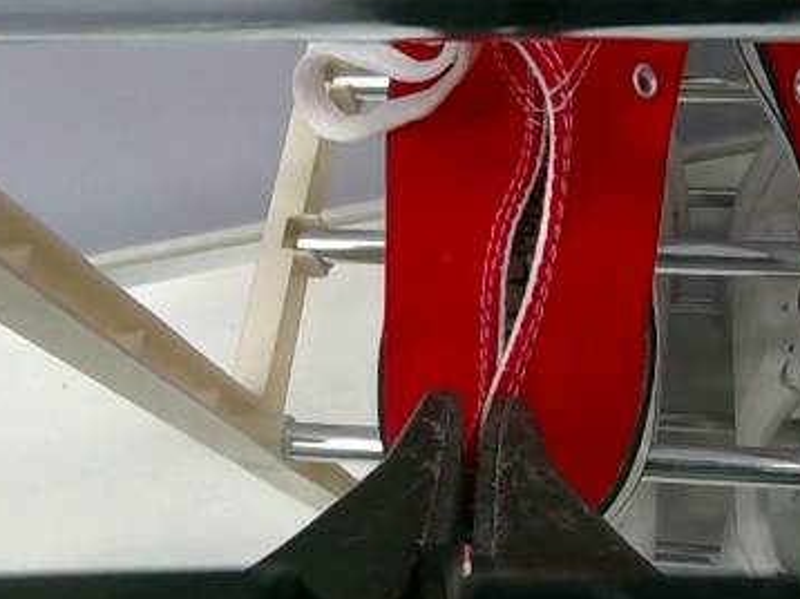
1. If this photo were printed on thin paper and viewed from the printed side, on which side would the red shoe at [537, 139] be: left or right?
Right
2. Were the photo reflected across its vertical midline, where would the red shoe end up, right or left?
Left
